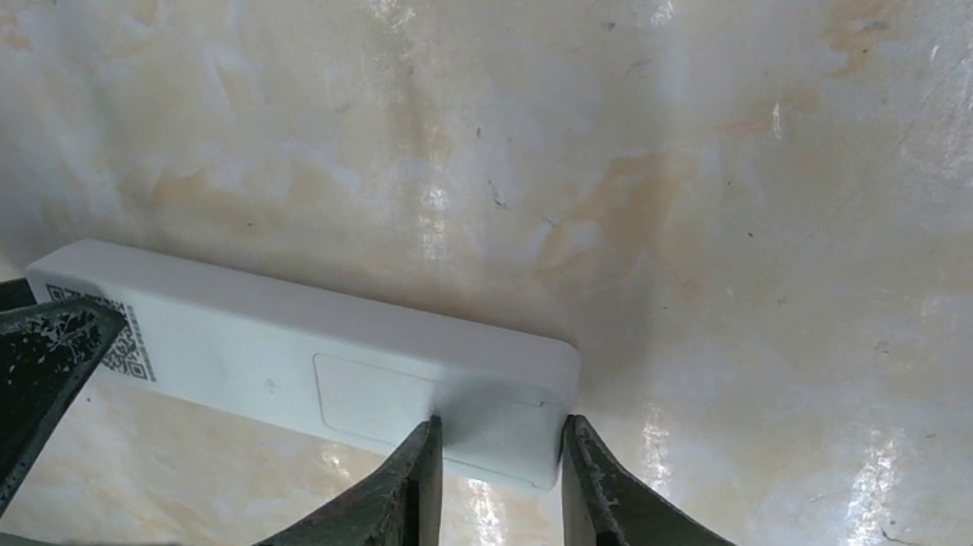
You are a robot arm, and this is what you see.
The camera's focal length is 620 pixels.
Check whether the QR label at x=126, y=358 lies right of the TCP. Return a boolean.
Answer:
False
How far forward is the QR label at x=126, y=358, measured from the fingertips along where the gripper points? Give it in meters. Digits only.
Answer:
0.025
